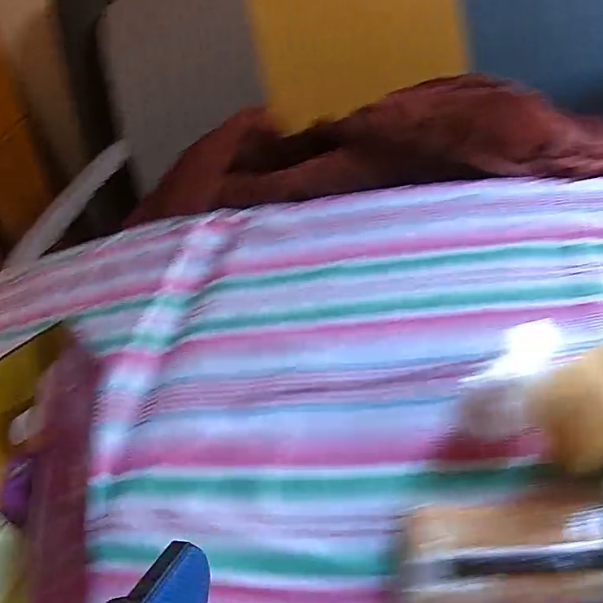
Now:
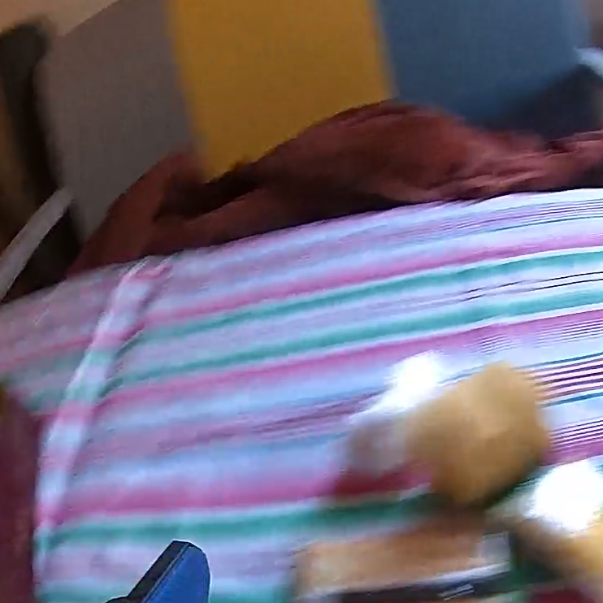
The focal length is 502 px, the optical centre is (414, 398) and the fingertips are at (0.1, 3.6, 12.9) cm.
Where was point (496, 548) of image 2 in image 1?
out of view
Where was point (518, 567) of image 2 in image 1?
out of view
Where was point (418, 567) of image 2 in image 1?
[534, 536]
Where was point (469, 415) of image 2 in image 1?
[595, 386]
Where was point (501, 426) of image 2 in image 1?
out of view
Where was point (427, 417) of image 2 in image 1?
[549, 384]
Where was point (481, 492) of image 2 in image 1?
[600, 463]
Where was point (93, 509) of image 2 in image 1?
[159, 461]
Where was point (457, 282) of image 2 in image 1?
[556, 257]
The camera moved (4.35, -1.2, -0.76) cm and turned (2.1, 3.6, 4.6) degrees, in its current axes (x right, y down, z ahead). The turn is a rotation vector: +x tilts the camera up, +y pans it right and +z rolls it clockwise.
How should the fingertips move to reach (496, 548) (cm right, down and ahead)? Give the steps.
Match in image 1: out of view, so can't triangulate
Depth ≈ 21.8 cm
Right of the camera ≈ 3.7 cm
Down from the camera ≈ 6.8 cm
From the fingertips = (right, down, depth) - fingertips = (3.7, 6.8, 21.8) - (0.1, 3.6, 12.9) = (3.6, 3.2, 8.9) cm
Between the fingers? no
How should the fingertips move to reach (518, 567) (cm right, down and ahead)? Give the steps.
Match in image 1: out of view, so can't triangulate
Depth ≈ 22.6 cm
Right of the camera ≈ 5.0 cm
Down from the camera ≈ 8.0 cm
From the fingertips = (right, down, depth) - fingertips = (5.0, 8.0, 22.6) - (0.1, 3.6, 12.9) = (4.9, 4.4, 9.7) cm
Between the fingers? no
